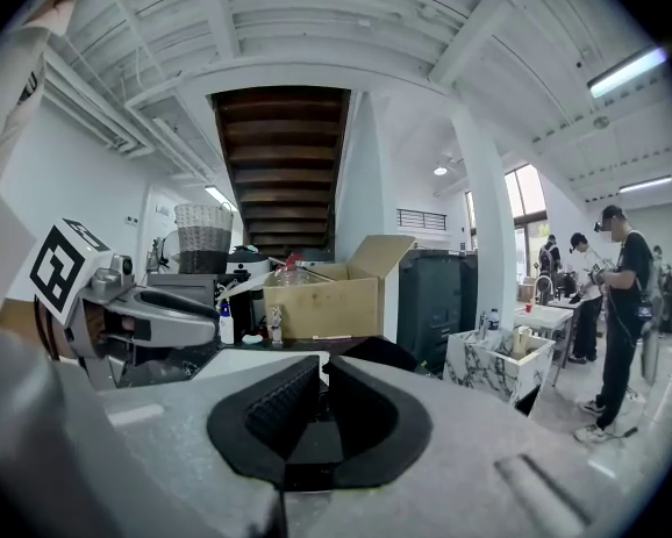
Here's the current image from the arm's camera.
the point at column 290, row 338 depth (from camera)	75.3 cm
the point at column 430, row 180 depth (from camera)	295.2 cm
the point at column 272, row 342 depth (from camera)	69.8 cm
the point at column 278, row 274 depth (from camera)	104.8 cm
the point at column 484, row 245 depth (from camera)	112.5 cm
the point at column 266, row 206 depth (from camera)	220.8 cm
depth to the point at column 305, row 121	142.2 cm
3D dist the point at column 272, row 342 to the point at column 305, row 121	192.6 cm
